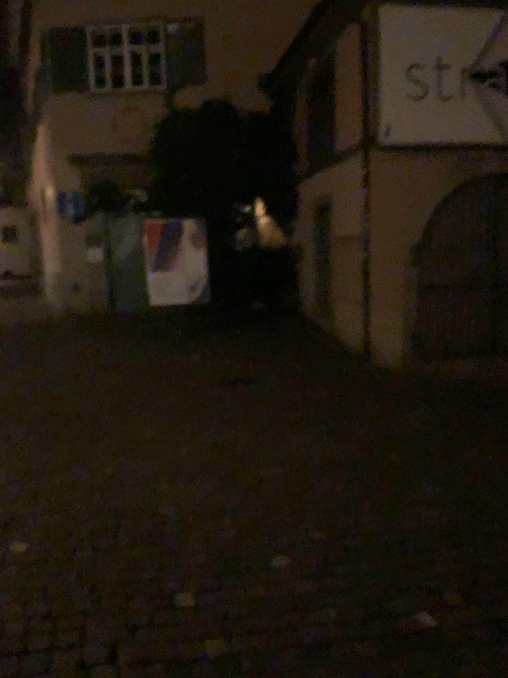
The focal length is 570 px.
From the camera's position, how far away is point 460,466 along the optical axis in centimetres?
431

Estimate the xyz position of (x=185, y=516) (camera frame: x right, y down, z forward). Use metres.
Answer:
(-0.40, 1.08, 3.36)

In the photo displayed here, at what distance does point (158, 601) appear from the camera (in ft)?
8.34

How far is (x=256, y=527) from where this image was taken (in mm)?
3275

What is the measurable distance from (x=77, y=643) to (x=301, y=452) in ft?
8.25

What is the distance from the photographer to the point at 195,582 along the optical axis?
106 inches

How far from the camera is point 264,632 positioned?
2365 millimetres

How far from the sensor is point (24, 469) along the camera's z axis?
13.0 feet

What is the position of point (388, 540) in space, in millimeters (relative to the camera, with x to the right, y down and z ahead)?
(751, 1151, 3170)

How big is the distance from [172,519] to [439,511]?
1635mm

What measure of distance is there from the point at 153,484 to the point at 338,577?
1.46 metres

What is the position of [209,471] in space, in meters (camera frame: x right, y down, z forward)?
(-0.31, 0.98, 4.04)

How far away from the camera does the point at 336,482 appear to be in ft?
13.0

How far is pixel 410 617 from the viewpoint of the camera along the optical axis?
8.24ft

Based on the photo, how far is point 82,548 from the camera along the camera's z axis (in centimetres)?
294
